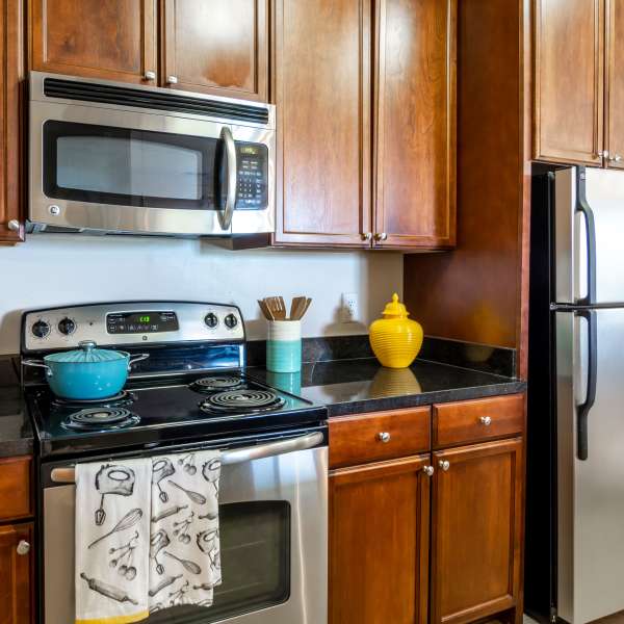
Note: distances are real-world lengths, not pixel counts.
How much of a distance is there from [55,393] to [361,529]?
3.12ft

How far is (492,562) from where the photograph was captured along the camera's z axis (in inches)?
79.0

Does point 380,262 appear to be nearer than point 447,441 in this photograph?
No

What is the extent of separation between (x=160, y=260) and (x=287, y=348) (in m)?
0.55

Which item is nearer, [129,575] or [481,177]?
[129,575]

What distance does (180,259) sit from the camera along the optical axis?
2.14m

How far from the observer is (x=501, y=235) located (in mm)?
2121

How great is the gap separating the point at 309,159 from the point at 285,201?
0.17 m

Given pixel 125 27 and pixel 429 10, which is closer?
pixel 125 27

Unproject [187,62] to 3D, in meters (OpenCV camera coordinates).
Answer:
(-0.37, -0.75, 1.80)

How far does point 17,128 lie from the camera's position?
160cm

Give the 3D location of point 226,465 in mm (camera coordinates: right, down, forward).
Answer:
(-208, 372, 1454)

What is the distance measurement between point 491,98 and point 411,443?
4.14 feet

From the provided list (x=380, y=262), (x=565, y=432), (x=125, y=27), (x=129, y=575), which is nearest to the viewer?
(x=129, y=575)

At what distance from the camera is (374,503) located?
5.77 feet

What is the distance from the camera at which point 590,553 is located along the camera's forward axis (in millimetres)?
2062

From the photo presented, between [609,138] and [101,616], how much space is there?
87.0 inches

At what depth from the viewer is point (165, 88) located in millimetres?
1760

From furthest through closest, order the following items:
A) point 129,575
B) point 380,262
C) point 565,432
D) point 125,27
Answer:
point 380,262 → point 565,432 → point 125,27 → point 129,575

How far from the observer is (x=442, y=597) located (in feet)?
6.24

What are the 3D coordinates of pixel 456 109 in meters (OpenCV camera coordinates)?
(0.55, -0.77, 2.28)

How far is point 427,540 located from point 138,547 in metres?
0.94

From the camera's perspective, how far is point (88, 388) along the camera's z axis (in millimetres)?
1634
